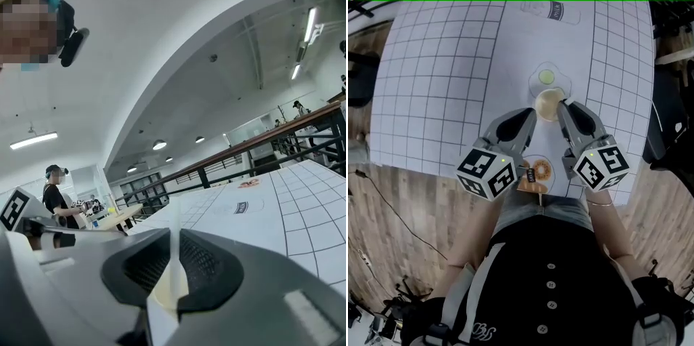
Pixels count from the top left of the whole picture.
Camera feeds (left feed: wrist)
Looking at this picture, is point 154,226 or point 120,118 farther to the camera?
point 120,118

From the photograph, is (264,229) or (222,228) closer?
(264,229)

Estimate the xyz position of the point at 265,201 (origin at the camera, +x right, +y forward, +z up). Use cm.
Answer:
(32.5, 30.8, -9.9)

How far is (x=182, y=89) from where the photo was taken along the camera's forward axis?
263.0 centimetres

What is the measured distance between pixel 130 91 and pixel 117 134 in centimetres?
87.7

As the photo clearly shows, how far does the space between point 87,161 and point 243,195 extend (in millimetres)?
3906

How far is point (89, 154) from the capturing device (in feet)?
9.829

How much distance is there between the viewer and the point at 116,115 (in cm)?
191.1

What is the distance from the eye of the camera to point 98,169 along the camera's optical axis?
3.127 metres

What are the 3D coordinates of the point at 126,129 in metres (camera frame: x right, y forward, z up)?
(-0.866, 1.874, 0.803)

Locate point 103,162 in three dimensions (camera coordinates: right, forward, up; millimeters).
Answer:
(-2213, 3167, 345)

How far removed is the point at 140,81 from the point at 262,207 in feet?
5.928

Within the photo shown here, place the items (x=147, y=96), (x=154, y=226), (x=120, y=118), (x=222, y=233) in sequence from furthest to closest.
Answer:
1. (x=120, y=118)
2. (x=147, y=96)
3. (x=154, y=226)
4. (x=222, y=233)

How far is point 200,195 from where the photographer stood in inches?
29.30

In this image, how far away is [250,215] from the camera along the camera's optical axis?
0.293 m

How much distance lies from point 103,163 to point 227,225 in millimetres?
3740

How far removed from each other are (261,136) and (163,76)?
122.8 cm

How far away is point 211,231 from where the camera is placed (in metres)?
0.311

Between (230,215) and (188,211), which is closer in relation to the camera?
(230,215)

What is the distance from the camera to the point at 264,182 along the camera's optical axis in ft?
1.478

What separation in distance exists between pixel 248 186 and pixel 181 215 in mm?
387

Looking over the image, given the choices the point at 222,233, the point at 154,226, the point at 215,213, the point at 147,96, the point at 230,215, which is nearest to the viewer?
the point at 222,233

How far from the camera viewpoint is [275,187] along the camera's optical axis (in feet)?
1.151
